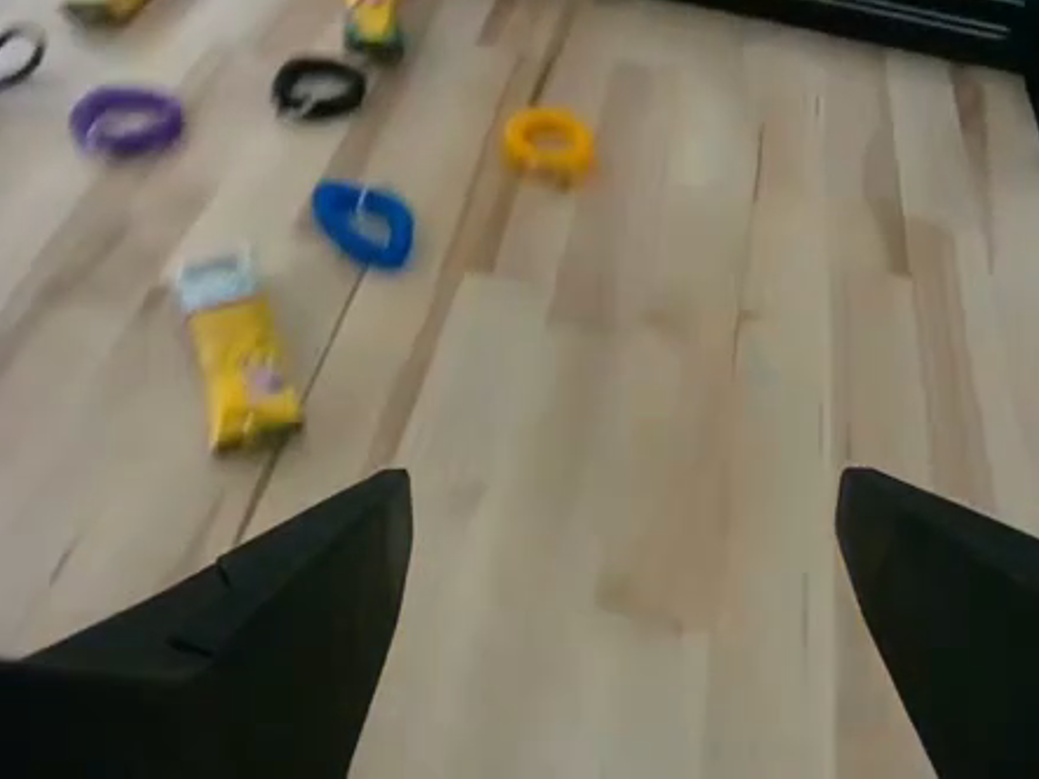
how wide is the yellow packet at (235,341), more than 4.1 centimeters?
no
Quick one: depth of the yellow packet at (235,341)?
30.0 centimeters
